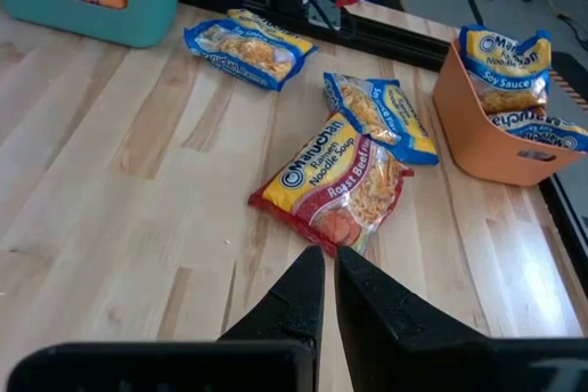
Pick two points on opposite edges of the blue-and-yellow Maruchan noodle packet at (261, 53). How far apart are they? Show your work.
Real size ≈ 14.1 cm
Edge pixels: (201, 23), (297, 72)
Size in pixels = sqrt((297 - 201)^2 + (72 - 23)^2) = 108 px
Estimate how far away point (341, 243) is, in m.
0.328
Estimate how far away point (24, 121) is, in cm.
34.3
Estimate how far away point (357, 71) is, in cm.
53.6
